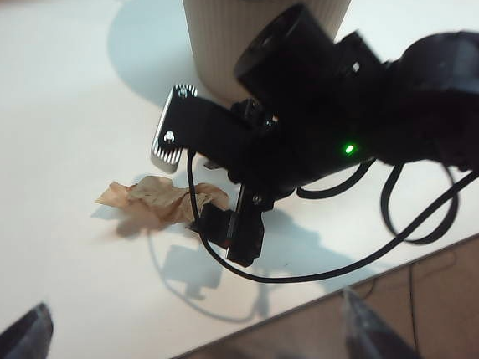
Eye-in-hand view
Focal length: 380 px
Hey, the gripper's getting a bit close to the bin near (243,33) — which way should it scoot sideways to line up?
Right
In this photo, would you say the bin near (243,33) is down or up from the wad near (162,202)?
Up
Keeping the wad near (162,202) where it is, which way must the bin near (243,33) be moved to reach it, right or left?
Left
